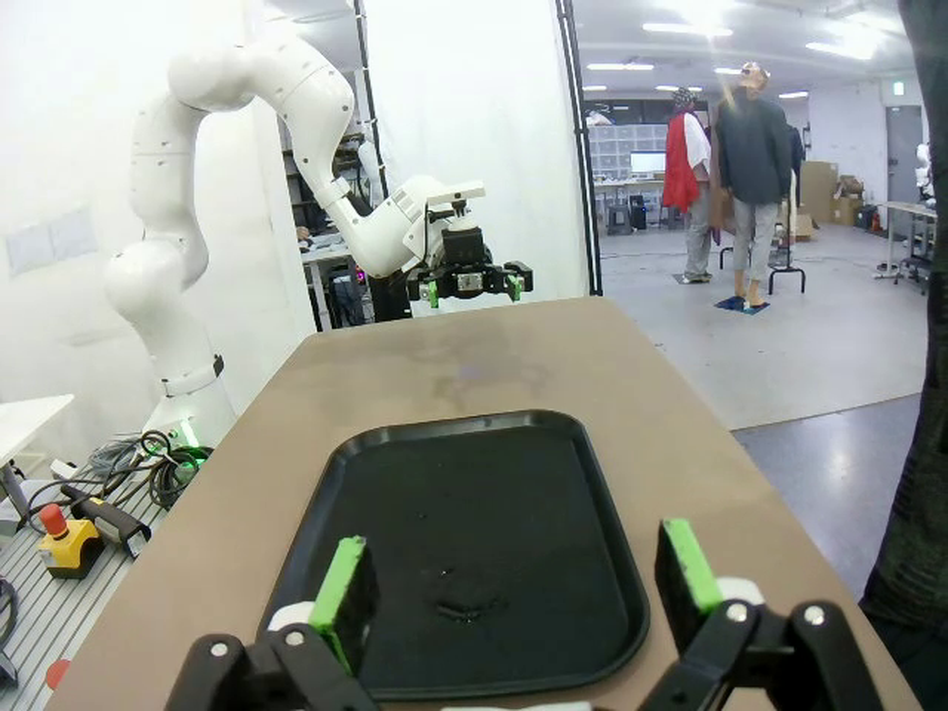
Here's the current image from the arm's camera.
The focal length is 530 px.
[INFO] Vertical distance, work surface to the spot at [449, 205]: 225 mm
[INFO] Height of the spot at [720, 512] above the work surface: 0 mm
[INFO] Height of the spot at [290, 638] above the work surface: 214 mm
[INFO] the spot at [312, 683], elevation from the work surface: 215 mm
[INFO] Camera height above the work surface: 293 mm
